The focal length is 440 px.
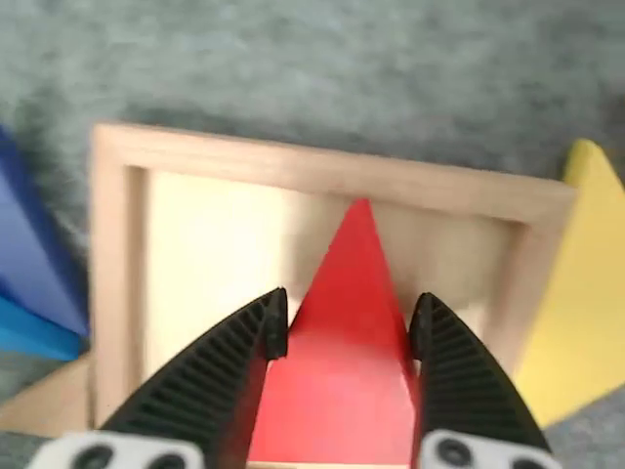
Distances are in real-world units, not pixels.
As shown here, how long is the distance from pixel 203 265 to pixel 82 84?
6.1 centimetres

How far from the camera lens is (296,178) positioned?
120 mm

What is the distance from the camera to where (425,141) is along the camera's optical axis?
119mm

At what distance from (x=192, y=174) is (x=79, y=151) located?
0.035 m

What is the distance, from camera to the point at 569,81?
113mm

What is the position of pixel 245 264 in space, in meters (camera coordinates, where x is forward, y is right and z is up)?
(0.137, -0.024, -0.009)

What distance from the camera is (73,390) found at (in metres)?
0.153

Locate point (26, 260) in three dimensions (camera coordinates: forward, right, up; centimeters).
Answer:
(13.6, -9.1, -0.8)

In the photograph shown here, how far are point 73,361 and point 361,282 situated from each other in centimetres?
10.6

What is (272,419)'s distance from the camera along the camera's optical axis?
0.136 meters

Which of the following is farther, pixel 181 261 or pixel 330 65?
pixel 181 261

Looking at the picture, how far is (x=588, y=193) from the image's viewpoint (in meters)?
0.119

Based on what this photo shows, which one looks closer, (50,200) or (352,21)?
(352,21)

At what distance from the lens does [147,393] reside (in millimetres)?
86

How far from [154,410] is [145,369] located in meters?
0.076

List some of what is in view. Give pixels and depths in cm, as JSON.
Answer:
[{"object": "red triangle", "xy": [347, 371], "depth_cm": 12.6}]

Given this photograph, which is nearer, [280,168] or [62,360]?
[280,168]

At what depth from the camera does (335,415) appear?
0.436 feet
